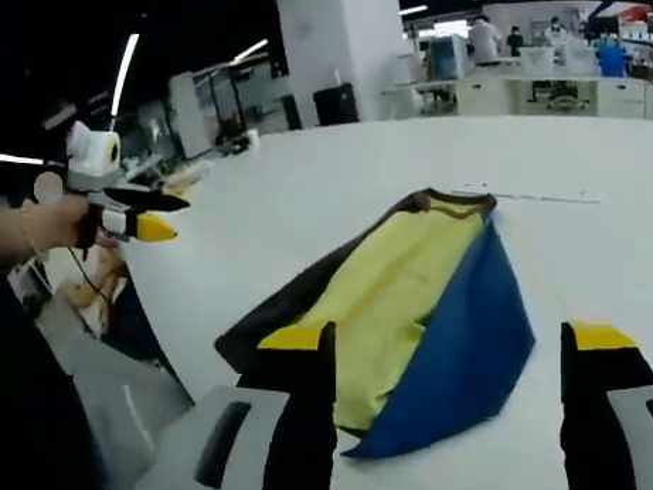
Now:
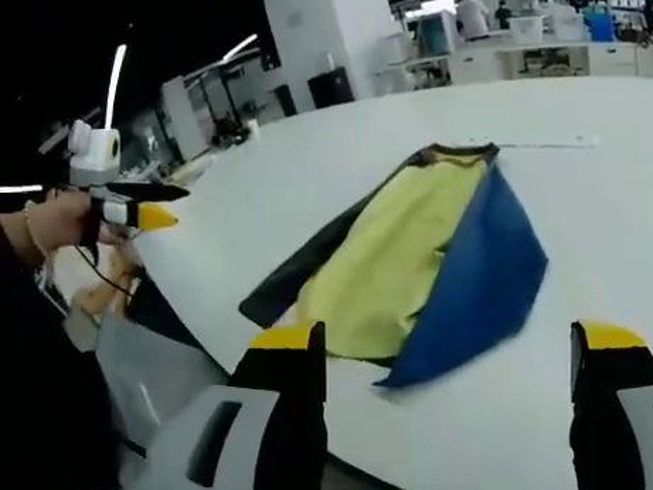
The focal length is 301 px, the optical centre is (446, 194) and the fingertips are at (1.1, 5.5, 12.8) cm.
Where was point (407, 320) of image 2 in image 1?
[377, 400]
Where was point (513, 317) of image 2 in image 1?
[492, 402]
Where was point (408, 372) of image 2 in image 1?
[380, 446]
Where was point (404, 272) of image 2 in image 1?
[381, 340]
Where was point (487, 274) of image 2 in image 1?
[469, 350]
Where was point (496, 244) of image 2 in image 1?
[482, 316]
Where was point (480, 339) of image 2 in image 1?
[459, 418]
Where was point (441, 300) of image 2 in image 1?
[419, 372]
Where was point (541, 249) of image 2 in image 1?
[529, 328]
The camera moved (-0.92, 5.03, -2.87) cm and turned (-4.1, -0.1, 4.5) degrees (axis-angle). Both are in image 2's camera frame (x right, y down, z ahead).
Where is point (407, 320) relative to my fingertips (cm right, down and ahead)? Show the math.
Match in image 1: (377, 400)
Lens distortion: too large to triangulate
Estimated depth ≈ 24.5 cm
Right of the camera ≈ -3.5 cm
Down from the camera ≈ 11.1 cm
Offset = (right, down, depth) − fingertips = (-3.5, 11.1, 24.5) − (1.1, 5.5, 12.8) = (-4.6, 5.6, 11.7) cm
Between the fingers? no
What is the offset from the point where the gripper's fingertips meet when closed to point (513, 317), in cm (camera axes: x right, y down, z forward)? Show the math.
Match in image 1: (492, 402)
Lens distortion: too large to triangulate
Estimated depth ≈ 26.1 cm
Right of the camera ≈ 6.3 cm
Down from the camera ≈ 11.6 cm
Offset = (right, down, depth) − fingertips = (6.3, 11.6, 26.1) − (1.1, 5.5, 12.8) = (5.2, 6.1, 13.3) cm
Between the fingers? no
